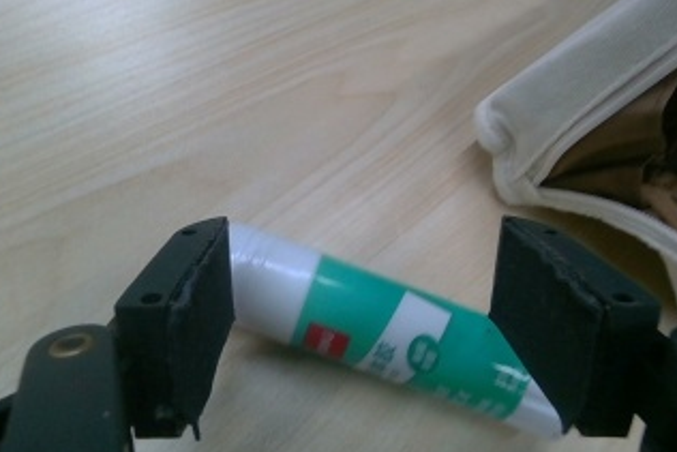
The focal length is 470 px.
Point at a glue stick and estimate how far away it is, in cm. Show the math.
Pixel: (320, 305)
Endpoints: (379, 375), (411, 288)
Apparent size = √((411 − 379)² + (375 − 288)²) = 93 px
Real size ≈ 2.4 cm
Distance from the camera = focal length × real size / apparent size = 470 × 2.4 / 93 = 12.1 cm
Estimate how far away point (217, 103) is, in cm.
17.8
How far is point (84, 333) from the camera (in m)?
0.068
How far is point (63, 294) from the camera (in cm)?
13.3
